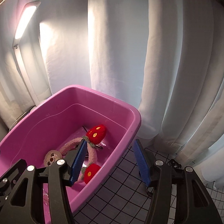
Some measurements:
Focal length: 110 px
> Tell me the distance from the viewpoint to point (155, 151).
about 347 millimetres
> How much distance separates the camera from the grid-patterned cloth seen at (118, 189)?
about 257 millimetres
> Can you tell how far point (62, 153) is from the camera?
about 323 millimetres
